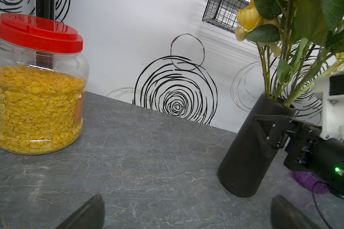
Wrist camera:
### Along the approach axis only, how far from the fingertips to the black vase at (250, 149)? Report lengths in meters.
Approx. 0.209 m.

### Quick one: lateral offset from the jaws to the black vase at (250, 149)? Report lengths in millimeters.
About 126 mm to the right.

